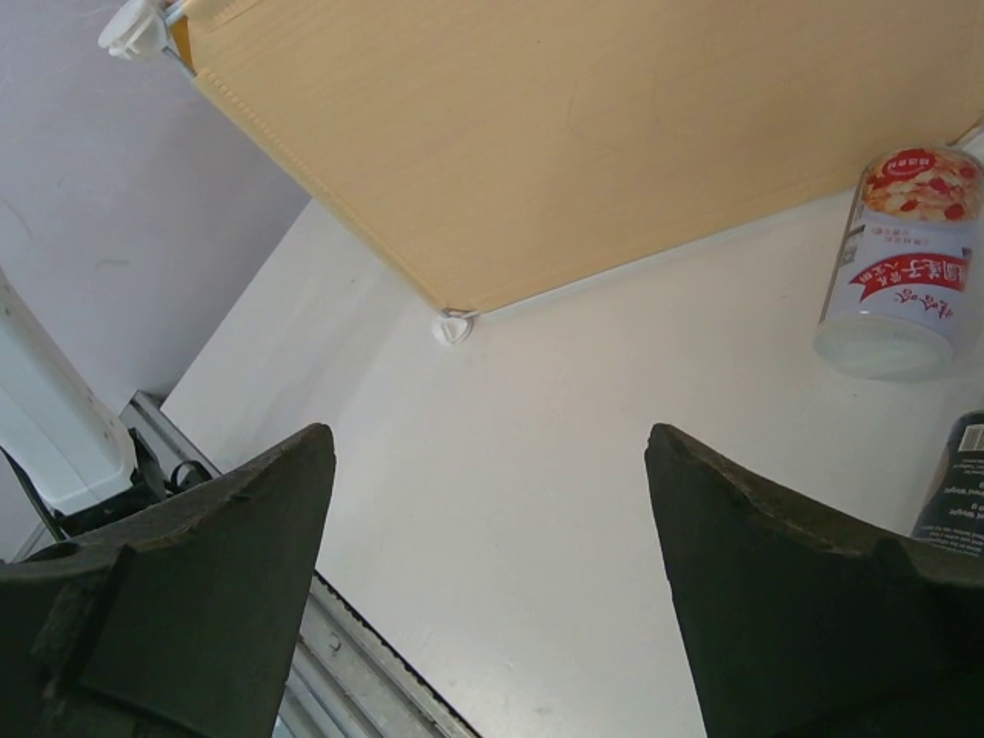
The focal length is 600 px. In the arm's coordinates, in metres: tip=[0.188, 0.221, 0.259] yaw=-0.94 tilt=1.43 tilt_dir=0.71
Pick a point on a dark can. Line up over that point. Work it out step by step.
Dark can: at (950, 518)
Spot straight below the gripper: (701, 590)
Offset right in the picture ≈ 0.120 m
Offset up in the picture ≈ 0.010 m
Picture right, in the arm's axes = (cos(yaw), sin(yaw)) = (cos(-0.94), sin(-0.94)) = (0.590, -0.808)
Picture up, in the arm's axes = (-sin(yaw), cos(yaw)) = (0.808, 0.590)
Move = offset right * picture right + offset up * picture up = 0.120 * (0.590, -0.808) + 0.010 * (0.808, 0.590) = (0.079, -0.091) m
New position = tip + move = (0.188, 0.221) + (0.079, -0.091) = (0.267, 0.130) m
Length of the move = sqrt(0.079^2 + (-0.091)^2) = 0.121 m
Lined up before moving (within 0.02 m)? 0.121 >= 0.02, so no
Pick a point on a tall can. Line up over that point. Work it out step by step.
Tall can: at (894, 308)
Spot straight below the gripper: (701, 590)
Offset right in the picture ≈ 0.130 m
Offset up in the picture ≈ 0.118 m
Picture right, in the arm's axes = (cos(yaw), sin(yaw)) = (cos(-0.94), sin(-0.94)) = (0.590, -0.808)
Picture up, in the arm's axes = (-sin(yaw), cos(yaw)) = (0.808, 0.590)
Move = offset right * picture right + offset up * picture up = 0.130 * (0.590, -0.808) + 0.118 * (0.808, 0.590) = (0.172, -0.035) m
New position = tip + move = (0.188, 0.221) + (0.172, -0.035) = (0.360, 0.186) m
Length of the move = sqrt(0.172^2 + (-0.035)^2) = 0.176 m
Lined up before moving (within 0.02 m)? 0.176 >= 0.02, so no
